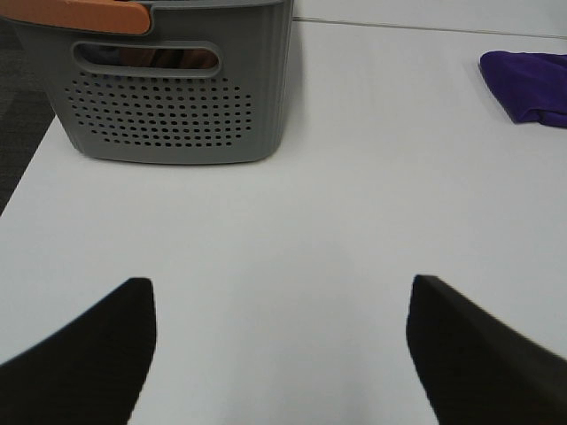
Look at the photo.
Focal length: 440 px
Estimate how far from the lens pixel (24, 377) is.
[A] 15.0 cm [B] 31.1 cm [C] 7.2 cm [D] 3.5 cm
C
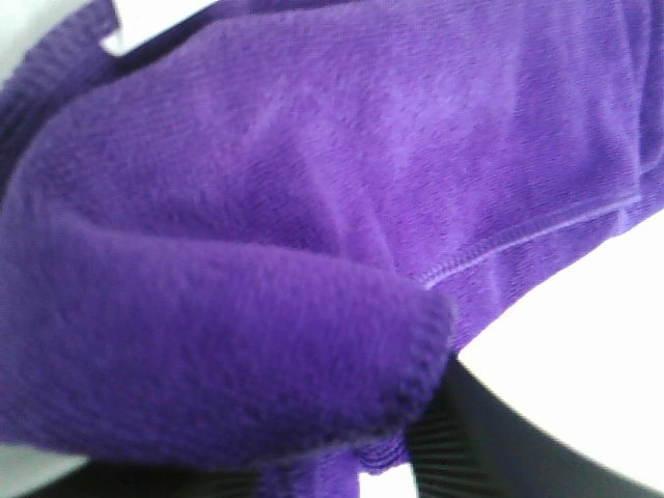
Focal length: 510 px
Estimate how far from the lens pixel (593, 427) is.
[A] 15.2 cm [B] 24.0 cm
B
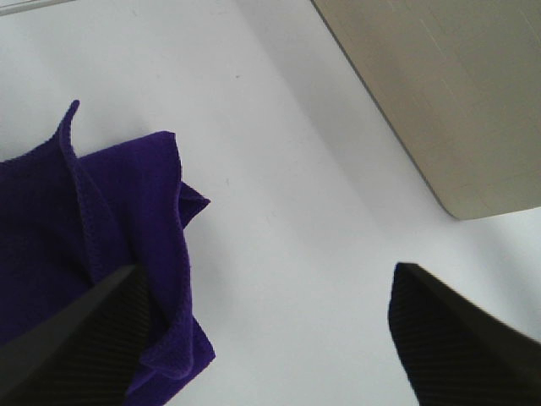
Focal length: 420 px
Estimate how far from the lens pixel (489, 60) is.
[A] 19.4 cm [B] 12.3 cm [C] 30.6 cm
C
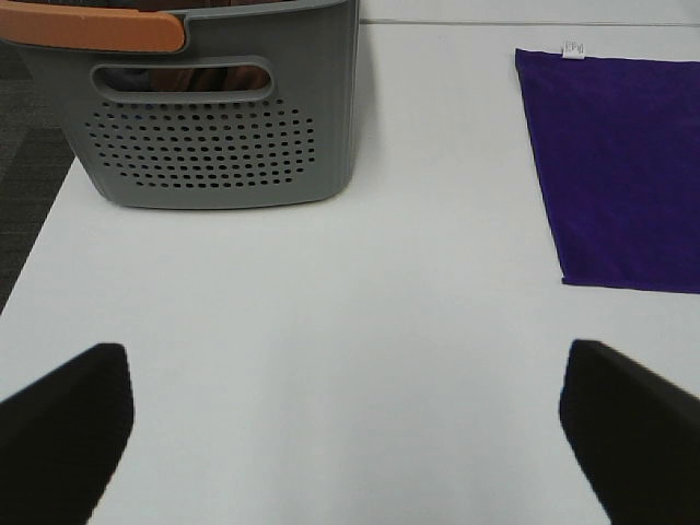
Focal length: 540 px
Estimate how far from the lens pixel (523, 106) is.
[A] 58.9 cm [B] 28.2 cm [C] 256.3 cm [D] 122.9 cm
A
